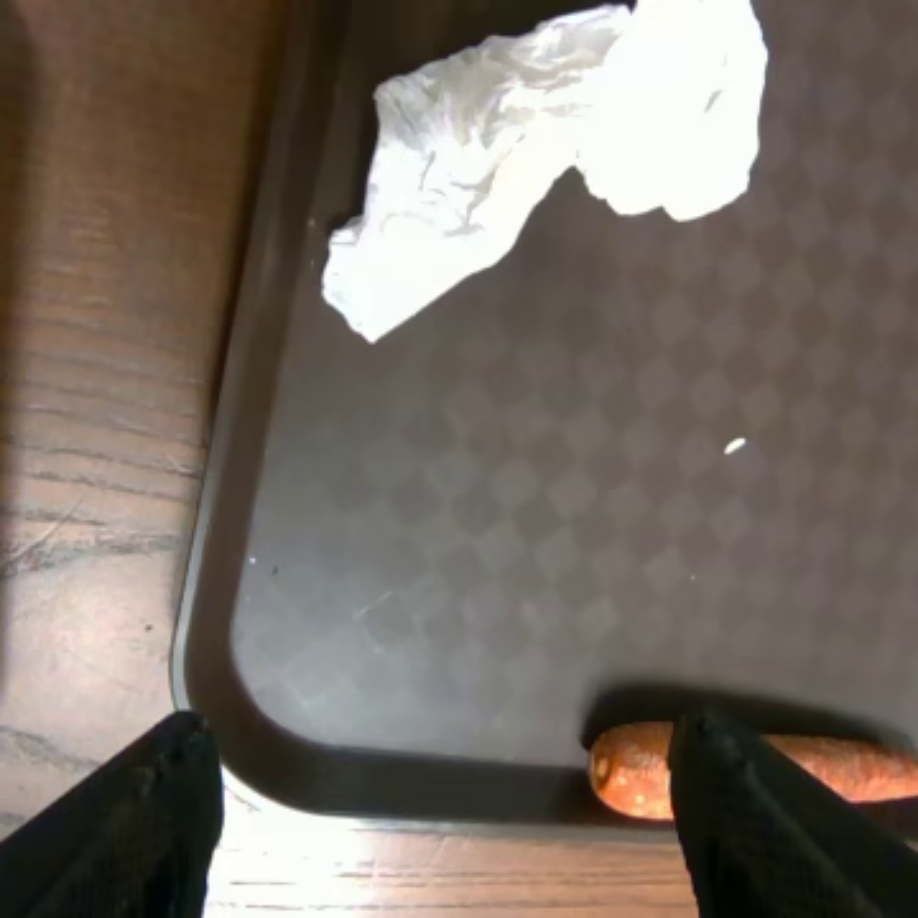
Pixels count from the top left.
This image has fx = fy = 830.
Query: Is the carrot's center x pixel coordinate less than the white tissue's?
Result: no
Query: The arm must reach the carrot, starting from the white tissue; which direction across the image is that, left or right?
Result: right
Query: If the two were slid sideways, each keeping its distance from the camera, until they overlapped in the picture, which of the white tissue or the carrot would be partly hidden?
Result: the carrot
